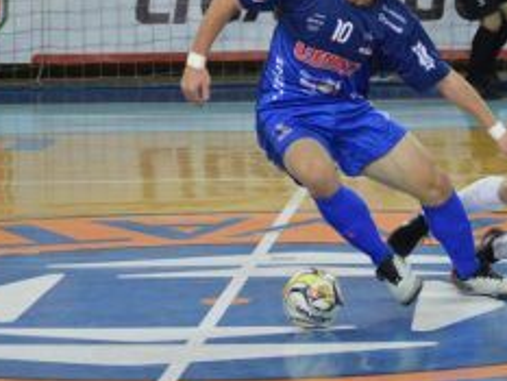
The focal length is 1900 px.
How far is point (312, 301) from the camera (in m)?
7.418
